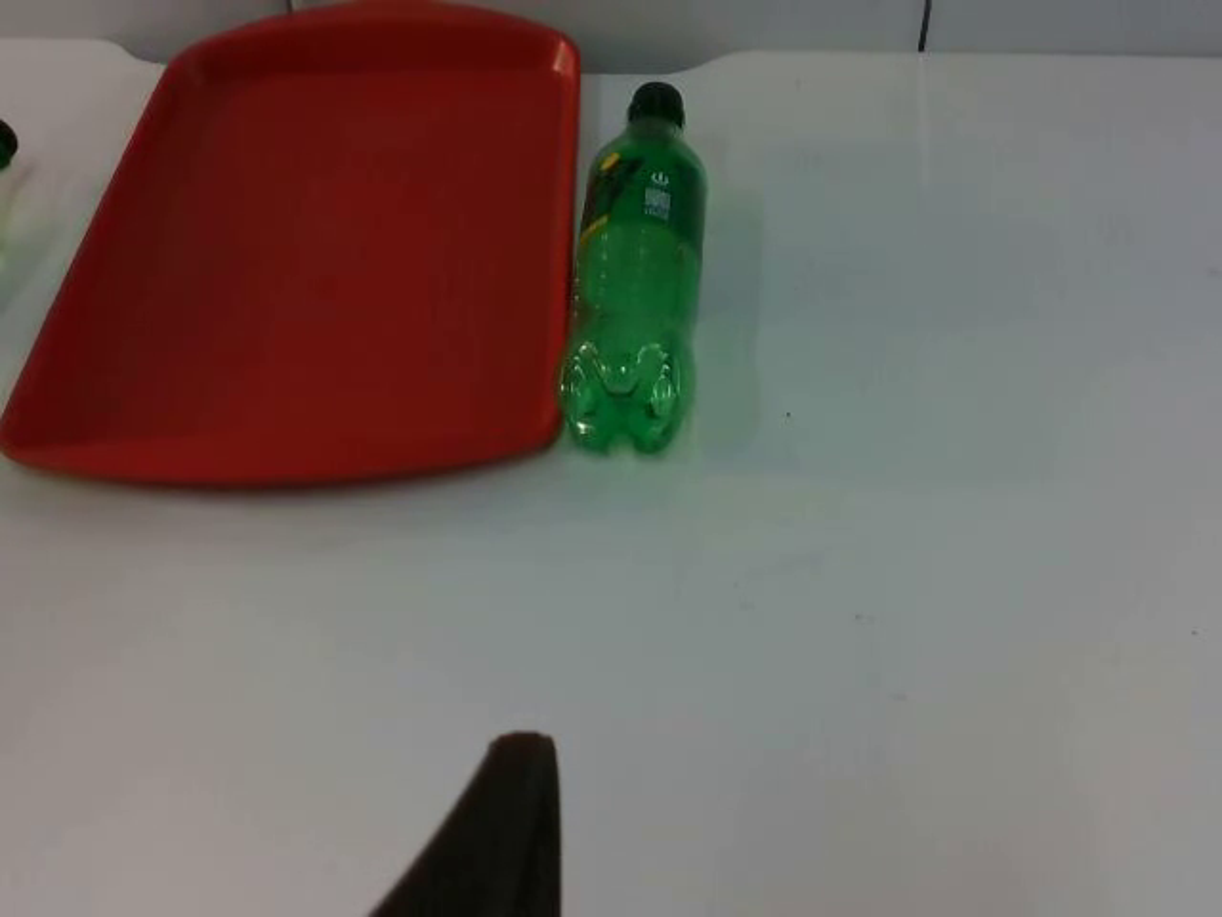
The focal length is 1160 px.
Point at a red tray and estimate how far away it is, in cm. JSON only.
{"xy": [316, 287], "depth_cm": 60.0}
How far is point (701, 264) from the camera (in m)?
0.55
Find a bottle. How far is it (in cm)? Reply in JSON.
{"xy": [625, 373], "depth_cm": 48.1}
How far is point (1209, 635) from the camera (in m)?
0.44
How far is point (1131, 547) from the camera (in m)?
0.47
